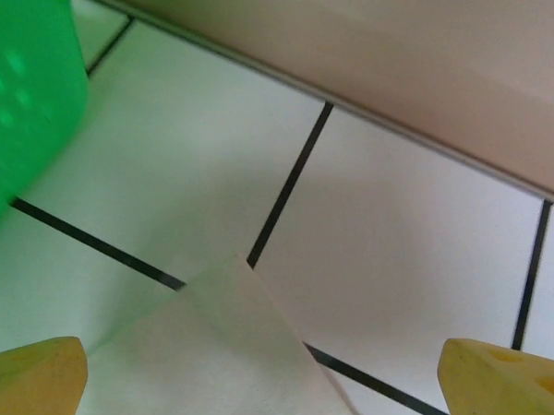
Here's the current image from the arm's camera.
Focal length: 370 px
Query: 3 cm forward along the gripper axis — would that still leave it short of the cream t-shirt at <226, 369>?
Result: No
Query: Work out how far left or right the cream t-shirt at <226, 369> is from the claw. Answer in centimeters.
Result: Left 1.2 cm
